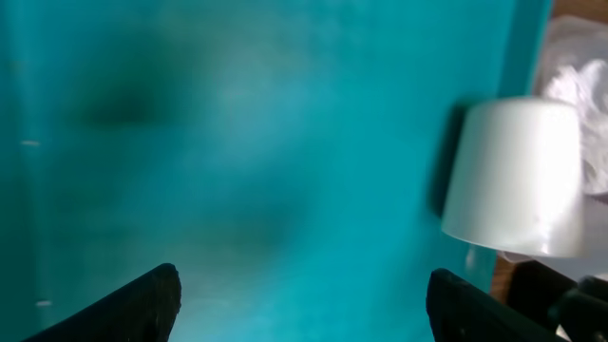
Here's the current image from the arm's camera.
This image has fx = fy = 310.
**Which one is less deep in the scene, the point at [392, 128] or the point at [27, 148]?**
the point at [27, 148]

**Checking: how far is the point at [532, 70] from my camera right now?**
8.2 inches

**Length of the straight line joining the point at [532, 70] and the point at [27, 148]?**
11.5 inches

**How far is the point at [529, 161] from where the picture was taken?**
6.8 inches

**dist the point at [218, 201] to the point at [529, 161]?**
6.8 inches

**Could you estimate how far the point at [533, 157] is from the camera?**
6.8 inches

**Can you tell how far the point at [218, 201] is from the camera?**
6.5 inches

**Could you tell me how far apart the point at [241, 177] and the point at [392, 128] really are?**
3.9 inches

